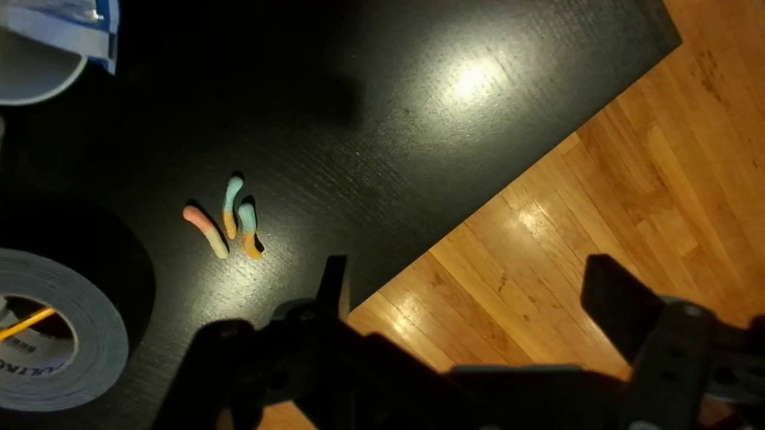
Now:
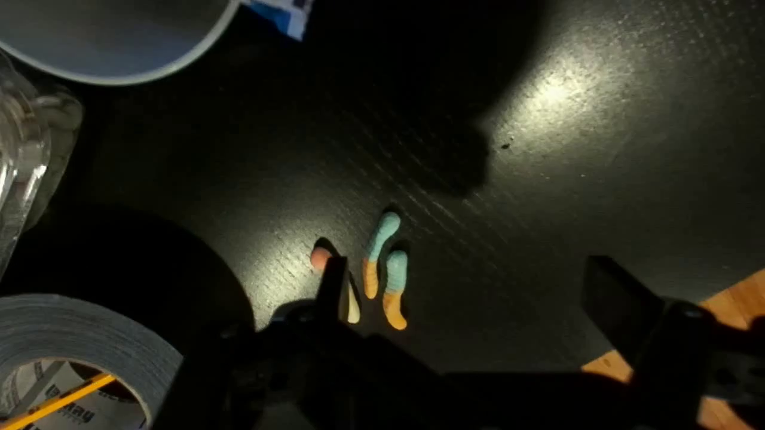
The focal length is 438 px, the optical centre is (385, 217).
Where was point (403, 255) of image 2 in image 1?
[249, 206]
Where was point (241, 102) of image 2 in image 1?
[118, 109]
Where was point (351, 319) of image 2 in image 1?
[221, 255]
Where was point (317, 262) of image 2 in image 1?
[187, 215]
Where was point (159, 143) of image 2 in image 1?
[63, 141]
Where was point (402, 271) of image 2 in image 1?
[251, 217]
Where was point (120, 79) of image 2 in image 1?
[25, 99]
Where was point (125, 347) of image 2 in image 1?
[51, 281]
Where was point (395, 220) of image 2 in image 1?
[239, 182]
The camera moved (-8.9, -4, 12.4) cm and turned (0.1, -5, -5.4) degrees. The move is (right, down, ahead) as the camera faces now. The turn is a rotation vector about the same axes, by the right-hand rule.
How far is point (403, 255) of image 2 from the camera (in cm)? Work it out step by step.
Match in image 1: (249, 206)
Lens distortion: small
With the camera's turn undone = (249, 206) rotated by (-0.1, 5, 5.4) degrees = (291, 196)
Parallax in x = 291 - 403 = -112 px
Pixels from centre = 291 - 385 = -94 px
Depth = (focal length * move right - pixels from centre * move ahead) / parallax = (438 * (-8.9) - (-94) * 12.4) / (-112) = (-3898.2 - (-1165.6)) / (-112) = -2732.6 / (-112) = 24.4 cm
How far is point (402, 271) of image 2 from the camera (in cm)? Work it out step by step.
Match in image 1: (251, 217)
Lens distortion: small
With the camera's turn undone = (251, 217) rotated by (-0.1, 5, 5.4) degrees = (292, 207)
Parallax in x = 292 - 402 = -110 px
Pixels from centre = 292 - 385 = -93 px
Depth = (focal length * move right - pixels from centre * move ahead) / parallax = (438 * (-8.9) - (-93) * 12.4) / (-110) = (-3898.2 - (-1153.2)) / (-110) = -2745 / (-110) = 25.0 cm
